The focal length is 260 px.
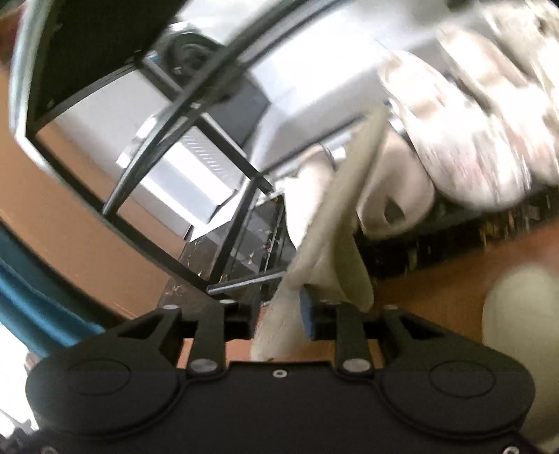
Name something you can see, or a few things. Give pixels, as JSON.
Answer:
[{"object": "pale cream shoe", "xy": [335, 241]}, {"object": "rack", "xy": [181, 105]}]

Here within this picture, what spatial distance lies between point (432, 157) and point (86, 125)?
0.966 metres

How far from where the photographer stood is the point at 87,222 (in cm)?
56.1

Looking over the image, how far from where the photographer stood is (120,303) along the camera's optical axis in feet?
1.873

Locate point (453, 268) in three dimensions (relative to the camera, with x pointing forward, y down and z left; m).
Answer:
(0.214, 0.038, -0.170)

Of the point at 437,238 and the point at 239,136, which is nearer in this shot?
the point at 437,238

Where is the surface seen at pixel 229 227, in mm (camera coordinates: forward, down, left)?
(475, -3, 95)

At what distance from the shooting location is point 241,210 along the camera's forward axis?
0.510 m

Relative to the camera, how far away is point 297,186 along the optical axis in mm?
322

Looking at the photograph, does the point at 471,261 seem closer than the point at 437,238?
Yes

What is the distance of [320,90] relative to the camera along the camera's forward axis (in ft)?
3.099

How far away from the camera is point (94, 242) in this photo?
56.4cm

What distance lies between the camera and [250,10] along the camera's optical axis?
1073mm

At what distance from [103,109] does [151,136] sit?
0.828m

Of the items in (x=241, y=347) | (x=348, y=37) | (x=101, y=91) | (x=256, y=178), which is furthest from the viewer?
(x=348, y=37)

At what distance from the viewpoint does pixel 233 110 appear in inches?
47.12

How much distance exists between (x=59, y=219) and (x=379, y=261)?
0.724 meters

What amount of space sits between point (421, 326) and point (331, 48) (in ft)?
5.084
